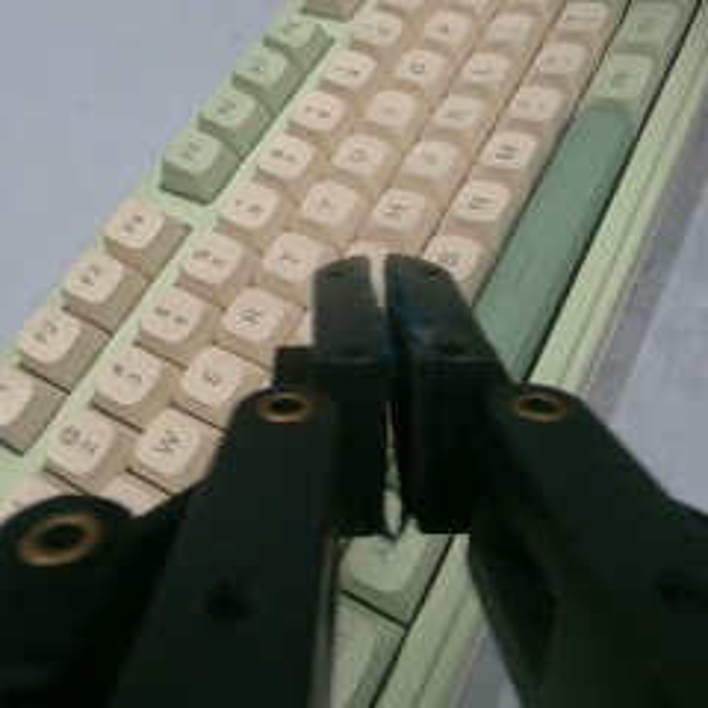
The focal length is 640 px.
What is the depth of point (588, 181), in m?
0.162
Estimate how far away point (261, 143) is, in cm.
19.4
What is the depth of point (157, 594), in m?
0.053
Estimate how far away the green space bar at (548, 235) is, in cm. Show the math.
True size ≈ 1.7 cm
Edge pixels: (521, 221), (582, 252)
Apparent size = √((582 - 521)² + (252 - 221)²) = 68 px
Depth = focal length × true size / apparent size = 640 × 1.7 / 68 = 16.0 cm
